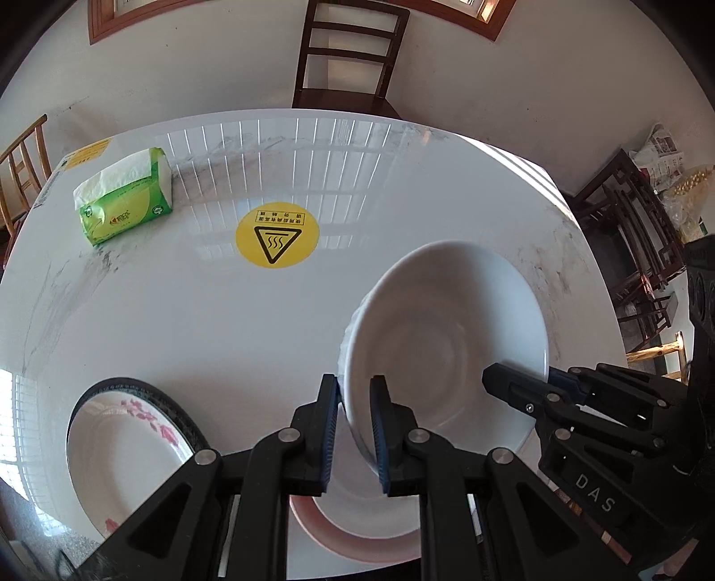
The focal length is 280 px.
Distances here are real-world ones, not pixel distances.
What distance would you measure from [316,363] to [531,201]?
54.6cm

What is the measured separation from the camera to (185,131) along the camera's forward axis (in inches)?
14.04

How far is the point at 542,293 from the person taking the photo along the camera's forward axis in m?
0.361

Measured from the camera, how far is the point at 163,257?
0.264m

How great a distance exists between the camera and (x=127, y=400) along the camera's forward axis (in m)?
0.170

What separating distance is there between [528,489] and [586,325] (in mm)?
495

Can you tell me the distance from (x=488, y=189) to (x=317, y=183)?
1.047ft

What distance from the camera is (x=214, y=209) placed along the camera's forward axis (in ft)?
0.989

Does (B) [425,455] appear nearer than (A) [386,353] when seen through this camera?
Yes

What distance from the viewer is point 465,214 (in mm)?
386

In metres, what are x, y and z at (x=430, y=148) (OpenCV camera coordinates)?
(0.150, -0.309, 0.447)

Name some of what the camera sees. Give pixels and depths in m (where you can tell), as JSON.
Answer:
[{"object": "floral plate", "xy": [121, 461]}, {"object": "marble table", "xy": [201, 313], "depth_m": 0.251}, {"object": "pink-rimmed plate", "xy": [358, 532], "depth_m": 0.142}]

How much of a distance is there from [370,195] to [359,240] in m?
0.084

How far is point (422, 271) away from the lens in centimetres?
13.8

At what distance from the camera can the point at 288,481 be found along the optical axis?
6.3 cm

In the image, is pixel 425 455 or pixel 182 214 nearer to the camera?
pixel 425 455

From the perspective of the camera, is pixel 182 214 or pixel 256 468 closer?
pixel 256 468

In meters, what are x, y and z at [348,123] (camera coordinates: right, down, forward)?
(-0.008, -0.350, 0.431)
